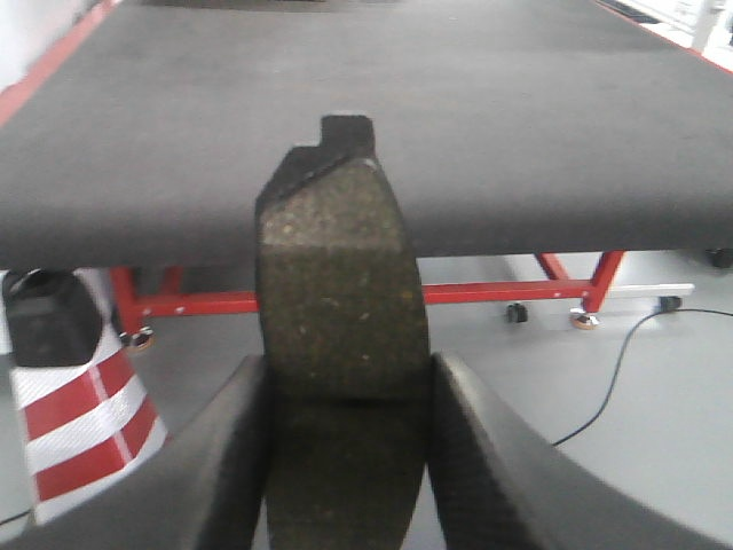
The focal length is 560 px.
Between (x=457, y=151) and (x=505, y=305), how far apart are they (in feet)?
3.74

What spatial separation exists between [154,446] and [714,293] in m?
1.81

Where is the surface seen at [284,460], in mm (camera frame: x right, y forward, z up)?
(-13, 110, -41)

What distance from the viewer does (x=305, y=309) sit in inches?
4.09

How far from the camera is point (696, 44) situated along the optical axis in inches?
47.75

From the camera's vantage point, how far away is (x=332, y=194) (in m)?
0.10

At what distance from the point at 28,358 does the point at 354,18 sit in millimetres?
940

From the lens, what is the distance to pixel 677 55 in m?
1.12

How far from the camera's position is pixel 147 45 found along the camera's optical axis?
1071mm

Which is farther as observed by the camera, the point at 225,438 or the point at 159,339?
the point at 159,339

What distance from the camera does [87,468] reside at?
0.91 m

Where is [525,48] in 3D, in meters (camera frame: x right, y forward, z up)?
(0.345, 1.131, 0.402)

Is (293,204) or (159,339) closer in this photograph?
(293,204)

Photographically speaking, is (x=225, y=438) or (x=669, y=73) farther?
(x=669, y=73)

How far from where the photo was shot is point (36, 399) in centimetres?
83.2

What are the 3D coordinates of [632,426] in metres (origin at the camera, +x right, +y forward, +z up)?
(0.719, 1.458, -0.452)

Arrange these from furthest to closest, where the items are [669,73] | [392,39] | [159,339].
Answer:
[159,339] → [392,39] → [669,73]

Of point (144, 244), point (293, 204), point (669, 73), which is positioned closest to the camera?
point (293, 204)

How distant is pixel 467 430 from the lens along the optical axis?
0.292 ft

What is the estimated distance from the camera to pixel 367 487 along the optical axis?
0.11 meters

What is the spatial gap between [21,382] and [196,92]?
49.8 centimetres

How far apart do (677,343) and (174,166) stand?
63.28 inches

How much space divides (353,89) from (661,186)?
1.553 feet
